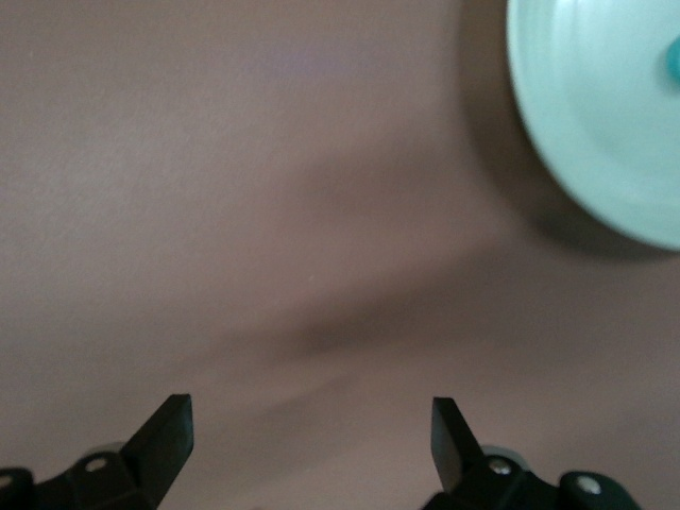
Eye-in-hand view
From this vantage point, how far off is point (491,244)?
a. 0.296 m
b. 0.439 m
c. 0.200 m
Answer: c
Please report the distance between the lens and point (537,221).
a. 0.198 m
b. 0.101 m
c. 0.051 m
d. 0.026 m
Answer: a
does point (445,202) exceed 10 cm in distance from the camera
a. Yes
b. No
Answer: a
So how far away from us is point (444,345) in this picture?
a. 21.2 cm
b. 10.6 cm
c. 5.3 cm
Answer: a
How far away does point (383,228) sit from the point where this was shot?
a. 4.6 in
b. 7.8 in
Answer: b
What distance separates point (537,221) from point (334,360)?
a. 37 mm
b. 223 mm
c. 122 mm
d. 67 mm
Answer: c
